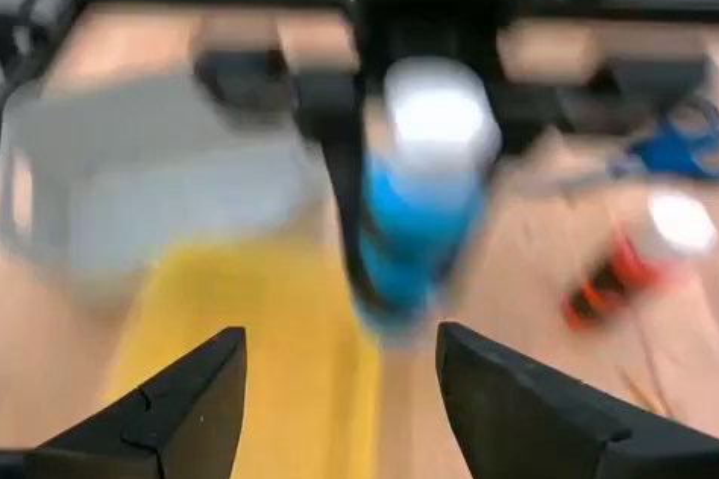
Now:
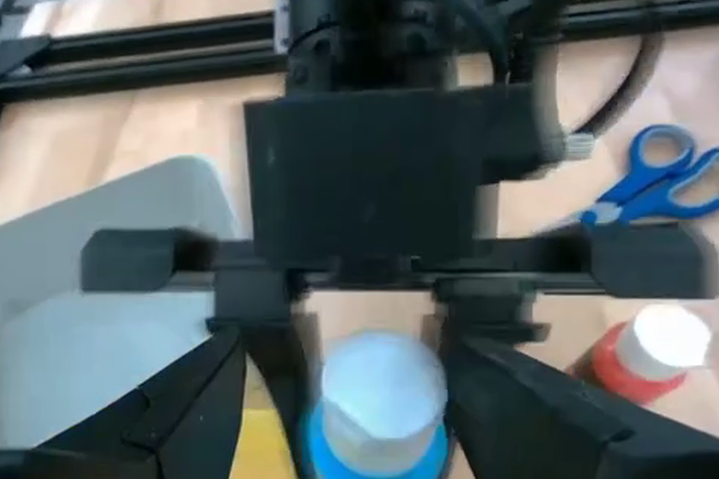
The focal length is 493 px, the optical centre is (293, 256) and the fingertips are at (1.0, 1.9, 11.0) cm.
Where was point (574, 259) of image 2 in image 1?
[600, 85]
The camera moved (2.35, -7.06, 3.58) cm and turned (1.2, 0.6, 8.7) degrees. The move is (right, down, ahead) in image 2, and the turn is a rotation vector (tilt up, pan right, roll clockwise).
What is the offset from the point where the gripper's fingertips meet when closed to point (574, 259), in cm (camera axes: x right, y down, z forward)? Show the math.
Match in image 1: (600, 85)
Lens distortion: small
With the camera's turn undone = (600, 85) rotated by (-1.2, -0.6, -8.7) degrees = (562, 54)
Shift in y = 54 − 259 = -205 px
Pixels from centre = 54 − 256 = -202 px
Depth = (focal length × move down − pixels from centre × move ahead) / shift = (493 × (-7.06) − (-202) × 3.58) / (-205) = (-3480.58 − (-723.16)) / (-205) = -2757.42 / (-205) = 13.5 cm
Right of the camera = (x − centre x) × depth / focal length = (574 − 293) × 13.5 / 493 = 7.7 cm
Down from the camera = (y − centre y) × depth / focal length = (259 − 256) × 13.5 / 493 = 0.1 cm
From the fingertips = (right, down, depth) − fingertips = (7.7, 0.1, 13.5) − (1.0, 1.9, 11.0) = (6.7, -1.8, 2.5) cm
If I closed now, would that point be between the fingertips? no
